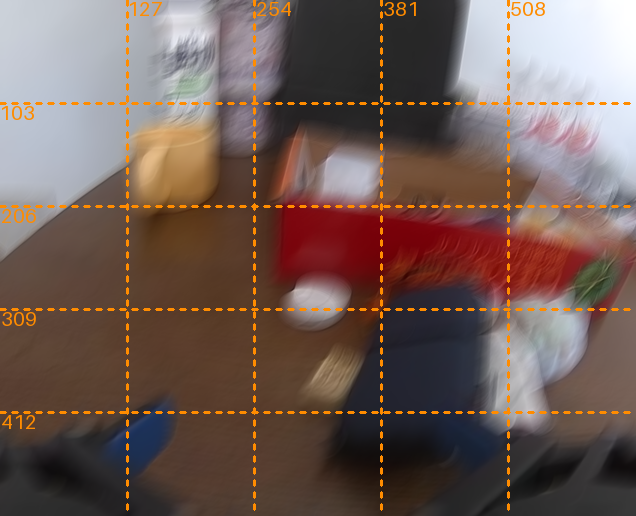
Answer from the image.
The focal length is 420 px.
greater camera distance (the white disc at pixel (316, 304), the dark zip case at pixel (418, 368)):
The white disc
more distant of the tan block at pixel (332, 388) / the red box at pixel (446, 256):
The red box
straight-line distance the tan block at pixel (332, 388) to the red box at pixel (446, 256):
14.8 centimetres
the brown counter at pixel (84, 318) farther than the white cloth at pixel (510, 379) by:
6.6 centimetres
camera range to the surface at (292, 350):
25.8 centimetres
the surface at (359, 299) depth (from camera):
31.5 centimetres
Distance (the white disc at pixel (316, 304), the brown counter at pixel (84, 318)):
16.7 centimetres
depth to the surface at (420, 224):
29.6 centimetres
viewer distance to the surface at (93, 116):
73.6 centimetres
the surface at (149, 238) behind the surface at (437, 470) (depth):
18.0 centimetres
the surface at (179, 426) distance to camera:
19.5 centimetres
